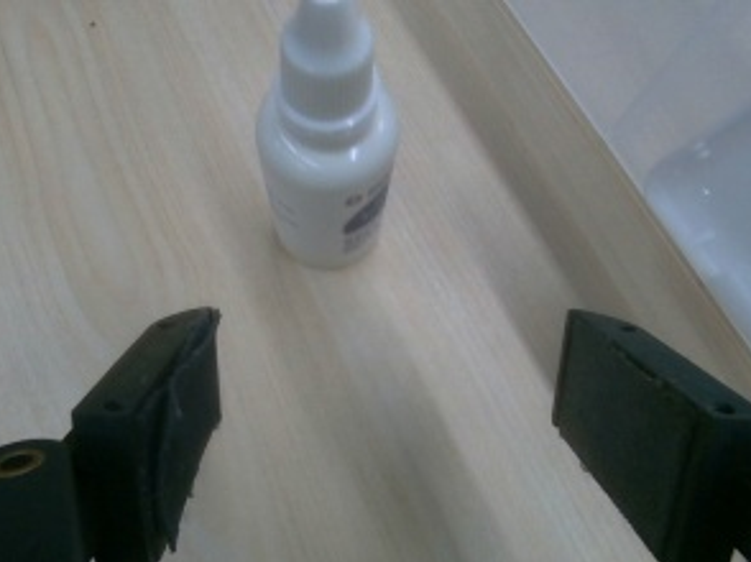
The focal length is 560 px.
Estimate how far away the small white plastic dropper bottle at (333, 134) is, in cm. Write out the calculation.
Actual size ≈ 2.9 cm
Edge pixels: (256, 134), (397, 134)
Size in the image = 397 - 256 = 141 px
Depth = focal length * actual size / size in the image = 560 * 2.9 / 141 = 11.5 cm
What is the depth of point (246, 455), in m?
0.146
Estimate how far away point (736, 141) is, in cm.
10.1
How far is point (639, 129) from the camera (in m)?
0.173
